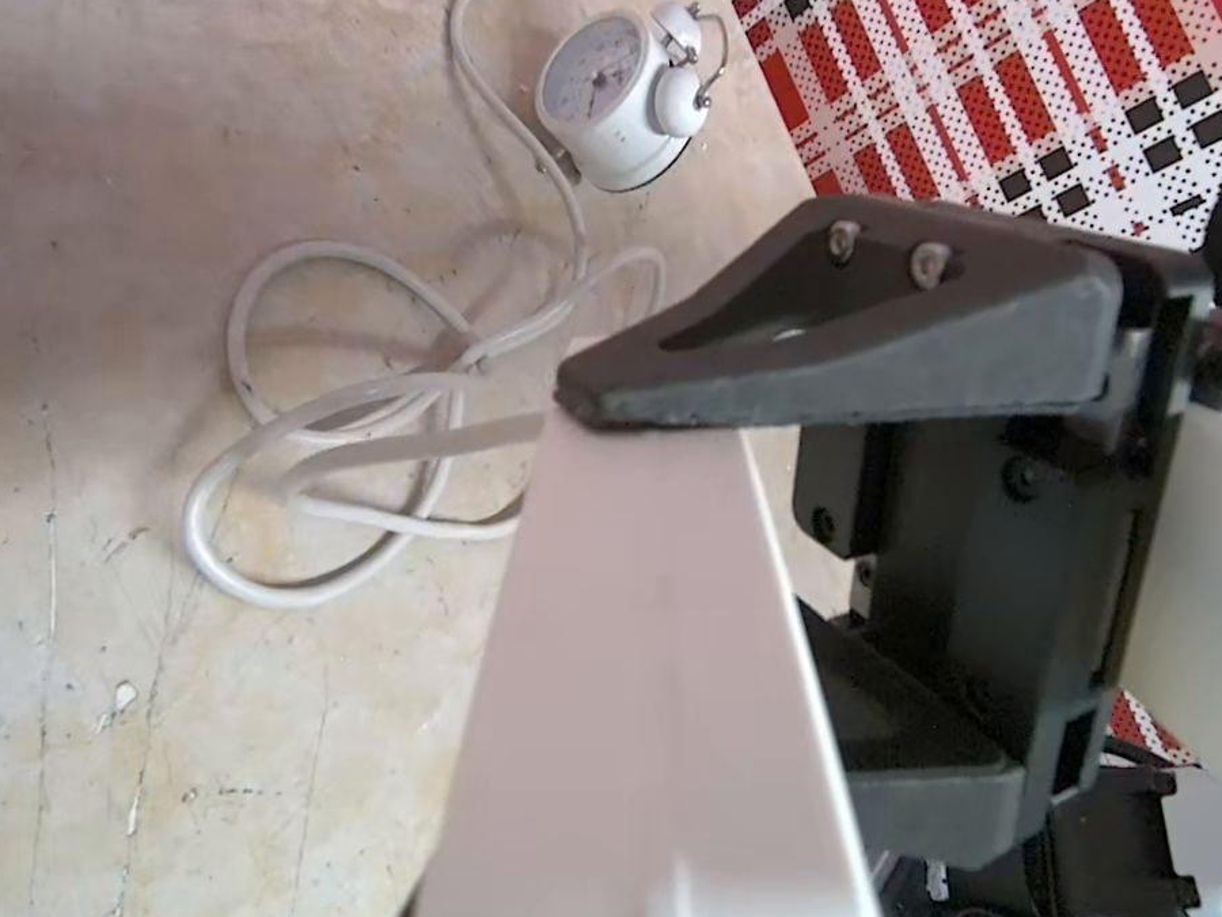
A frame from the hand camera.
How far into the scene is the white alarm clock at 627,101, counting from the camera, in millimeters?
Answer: 473 mm
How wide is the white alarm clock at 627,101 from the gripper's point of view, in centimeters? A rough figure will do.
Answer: 10 cm
